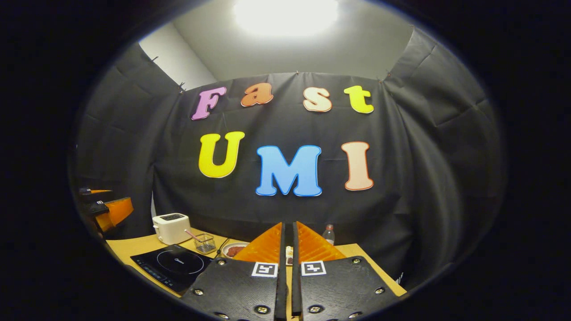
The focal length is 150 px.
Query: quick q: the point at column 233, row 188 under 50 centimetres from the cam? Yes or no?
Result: no
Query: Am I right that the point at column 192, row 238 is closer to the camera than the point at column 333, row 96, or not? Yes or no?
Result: yes
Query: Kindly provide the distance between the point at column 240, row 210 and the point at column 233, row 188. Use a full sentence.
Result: The segment joining the point at column 240, row 210 and the point at column 233, row 188 has a length of 14.4 centimetres.
